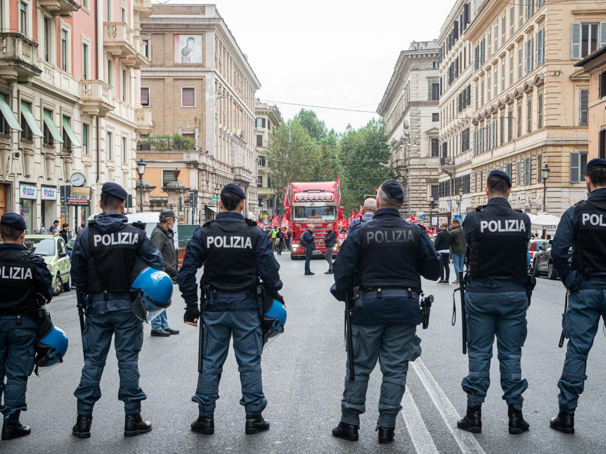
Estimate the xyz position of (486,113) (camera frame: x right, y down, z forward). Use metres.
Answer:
(13.36, -8.33, 54.49)

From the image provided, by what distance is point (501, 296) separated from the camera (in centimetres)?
578

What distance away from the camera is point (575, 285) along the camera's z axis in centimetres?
581

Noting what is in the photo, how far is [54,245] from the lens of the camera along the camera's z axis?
1795 centimetres

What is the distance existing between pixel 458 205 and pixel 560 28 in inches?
933

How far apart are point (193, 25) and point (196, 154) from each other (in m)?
12.8

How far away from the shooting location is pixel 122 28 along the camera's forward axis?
3624cm

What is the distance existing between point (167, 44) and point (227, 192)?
59238 millimetres

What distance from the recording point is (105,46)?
36186 millimetres

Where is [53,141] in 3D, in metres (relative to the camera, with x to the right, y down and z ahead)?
(-9.98, -3.43, 30.07)

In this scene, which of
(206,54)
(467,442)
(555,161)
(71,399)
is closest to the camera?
(467,442)

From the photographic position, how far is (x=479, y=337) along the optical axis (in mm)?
5819

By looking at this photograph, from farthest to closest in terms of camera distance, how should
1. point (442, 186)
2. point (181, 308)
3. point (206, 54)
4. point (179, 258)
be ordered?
point (442, 186)
point (206, 54)
point (179, 258)
point (181, 308)

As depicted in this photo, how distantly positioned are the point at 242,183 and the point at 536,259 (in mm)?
55907

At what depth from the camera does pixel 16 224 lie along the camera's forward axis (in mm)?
5841

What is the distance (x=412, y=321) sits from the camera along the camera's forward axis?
544cm

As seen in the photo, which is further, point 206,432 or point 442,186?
point 442,186

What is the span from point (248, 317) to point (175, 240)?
73.5 ft

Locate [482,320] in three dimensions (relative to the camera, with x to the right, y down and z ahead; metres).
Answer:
(1.40, 0.73, 5.83)

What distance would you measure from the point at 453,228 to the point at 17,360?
50.9 feet

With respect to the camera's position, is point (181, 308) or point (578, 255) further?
point (181, 308)

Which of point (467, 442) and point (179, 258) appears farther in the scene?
point (179, 258)

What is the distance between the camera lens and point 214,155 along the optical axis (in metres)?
63.3
